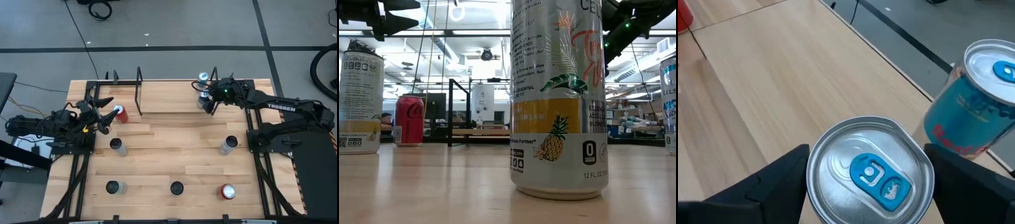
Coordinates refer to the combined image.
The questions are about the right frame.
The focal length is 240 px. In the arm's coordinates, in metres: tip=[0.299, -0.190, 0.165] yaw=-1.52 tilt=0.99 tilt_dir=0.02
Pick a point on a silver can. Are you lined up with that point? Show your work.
Silver can: pixel (870, 178)
Where the gripper would land if lowered straight down: (870, 152)
Error right in the image ≈ -0.003 m
Error up in the image ≈ -0.016 m
Image right, in the arm's axes = (cos(yaw), sin(yaw)) = (cos(-1.52), sin(-1.52)) = (0.051, -0.999)
Image up, in the arm's axes = (-sin(yaw), cos(yaw)) = (0.999, 0.051)
Move = error right × image right + error up × image up = -0.003 × (0.051, -0.999) + (-0.016) × (0.999, 0.051) = (-0.016, 0.002) m
New position = tip + move = (0.299, -0.190) + (-0.016, 0.002) = (0.283, -0.188) m
Length of the move = √((-0.016)² + 0.002²) = 0.016 m
Lined up (within 0.02 m)? 0.016 < 0.02, so yes
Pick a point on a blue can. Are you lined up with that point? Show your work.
Blue can: pixel (990, 100)
Where the gripper would land if lowered straight down: (870, 152)
Error right in the image ≈ 0.071 m
Error up in the image ≈ 0.034 m
Image right, in the arm's axes = (cos(yaw), sin(yaw)) = (cos(-1.52), sin(-1.52)) = (0.051, -0.999)
Image up, in the arm's axes = (-sin(yaw), cos(yaw)) = (0.999, 0.051)
Move = error right × image right + error up × image up = 0.071 × (0.051, -0.999) + 0.034 × (0.999, 0.051) = (0.038, -0.069) m
New position = tip + move = (0.299, -0.190) + (0.038, -0.069) = (0.337, -0.259) m
Length of the move = √(0.038² + (-0.069)²) = 0.079 m
Lined up (within 0.02 m)? 0.079 ≥ 0.02, so no
